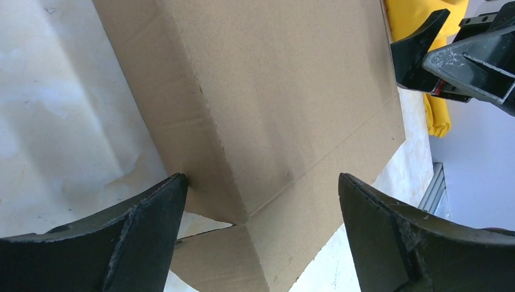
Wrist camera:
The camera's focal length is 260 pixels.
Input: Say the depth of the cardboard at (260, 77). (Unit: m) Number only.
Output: 0.166
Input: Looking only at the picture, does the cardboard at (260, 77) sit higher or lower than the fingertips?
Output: higher
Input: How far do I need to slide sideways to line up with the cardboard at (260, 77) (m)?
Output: left: 0.001
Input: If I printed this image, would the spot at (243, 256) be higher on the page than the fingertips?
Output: no
